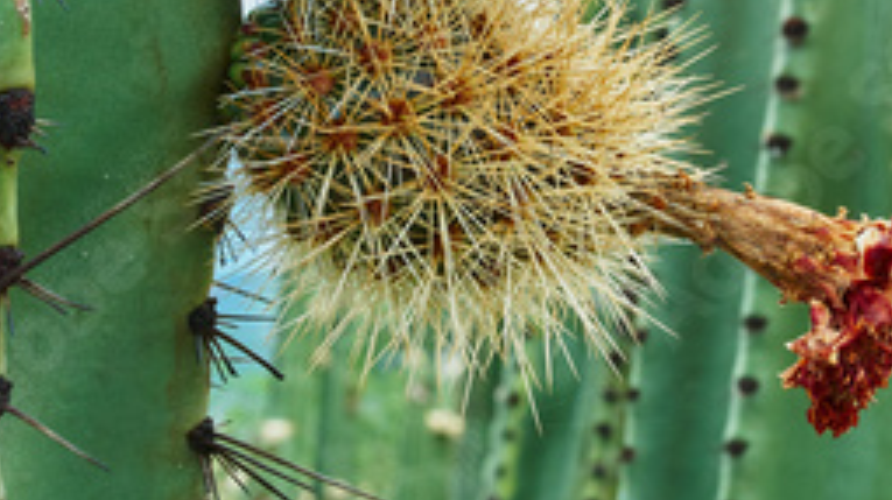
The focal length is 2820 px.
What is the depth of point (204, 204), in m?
0.397
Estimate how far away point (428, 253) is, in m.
0.394
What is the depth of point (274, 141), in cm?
38.9
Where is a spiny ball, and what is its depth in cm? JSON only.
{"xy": [452, 162], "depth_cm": 38.6}
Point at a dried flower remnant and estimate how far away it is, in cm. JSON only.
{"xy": [827, 281], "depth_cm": 38.3}
